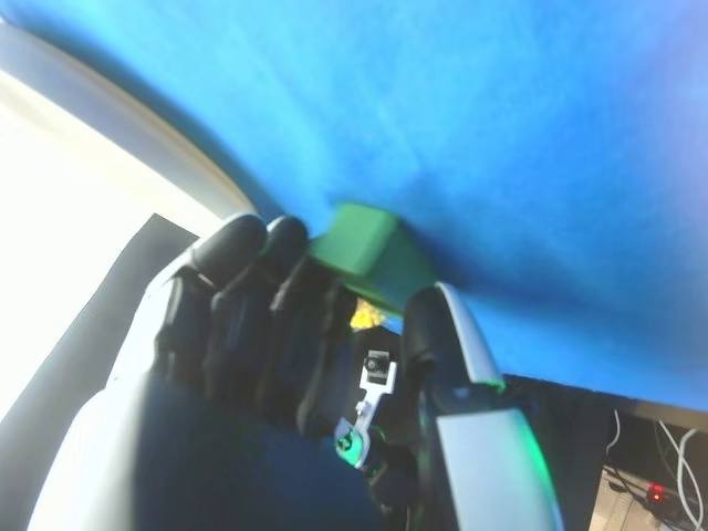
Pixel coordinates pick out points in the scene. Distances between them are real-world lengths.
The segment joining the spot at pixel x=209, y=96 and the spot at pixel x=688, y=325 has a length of 0.177 metres.
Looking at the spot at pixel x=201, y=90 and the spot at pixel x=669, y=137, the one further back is the spot at pixel x=201, y=90.
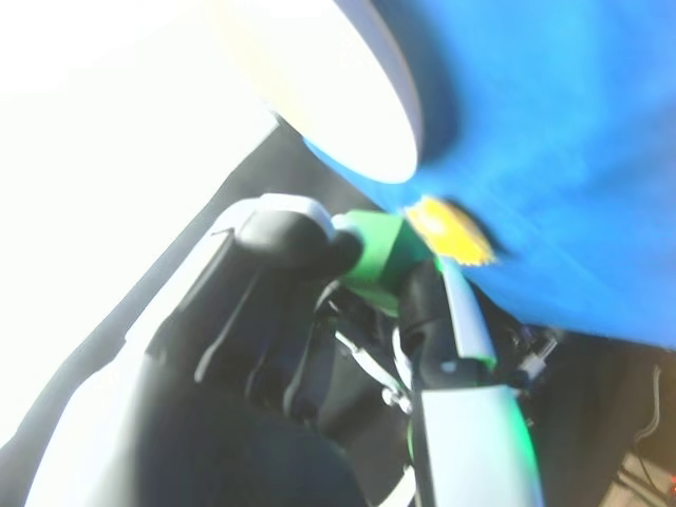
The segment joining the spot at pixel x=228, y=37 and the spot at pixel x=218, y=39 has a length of 0.014 metres.
